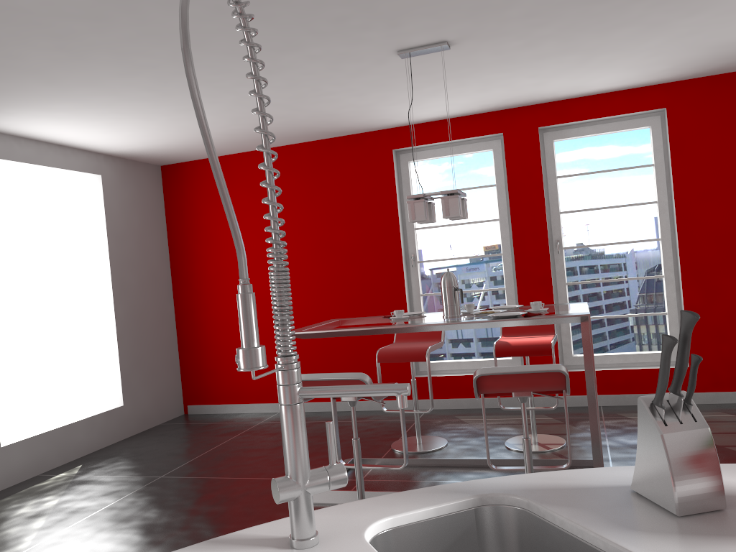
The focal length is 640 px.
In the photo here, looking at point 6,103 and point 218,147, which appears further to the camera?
point 218,147

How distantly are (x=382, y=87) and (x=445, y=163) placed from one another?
1.48 meters

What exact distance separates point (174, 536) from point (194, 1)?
2.69m

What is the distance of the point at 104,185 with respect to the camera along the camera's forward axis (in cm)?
581

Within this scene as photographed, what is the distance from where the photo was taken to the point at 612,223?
5412 mm

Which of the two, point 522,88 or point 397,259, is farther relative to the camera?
point 397,259

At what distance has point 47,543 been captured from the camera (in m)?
3.46

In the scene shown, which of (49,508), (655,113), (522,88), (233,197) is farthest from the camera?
(233,197)

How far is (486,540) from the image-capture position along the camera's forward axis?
119 centimetres

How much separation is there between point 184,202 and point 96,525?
364cm

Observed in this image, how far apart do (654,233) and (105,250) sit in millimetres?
4802

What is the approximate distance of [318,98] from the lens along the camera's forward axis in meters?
4.64

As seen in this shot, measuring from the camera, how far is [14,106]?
4180mm

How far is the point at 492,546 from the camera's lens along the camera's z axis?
1.19 metres

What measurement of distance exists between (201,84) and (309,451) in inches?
107

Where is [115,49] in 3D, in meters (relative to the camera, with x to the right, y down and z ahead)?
(-1.33, -1.19, 3.36)

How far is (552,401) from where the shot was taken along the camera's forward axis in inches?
216

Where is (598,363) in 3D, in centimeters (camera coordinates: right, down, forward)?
(198, 75, 547)

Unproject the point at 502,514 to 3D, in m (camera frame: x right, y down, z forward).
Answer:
(0.25, 0.45, 1.19)

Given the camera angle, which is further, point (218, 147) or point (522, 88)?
point (218, 147)

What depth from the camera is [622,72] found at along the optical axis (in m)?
4.72

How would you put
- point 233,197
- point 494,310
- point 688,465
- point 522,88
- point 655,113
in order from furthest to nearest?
point 233,197
point 655,113
point 522,88
point 494,310
point 688,465

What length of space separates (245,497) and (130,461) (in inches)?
60.3
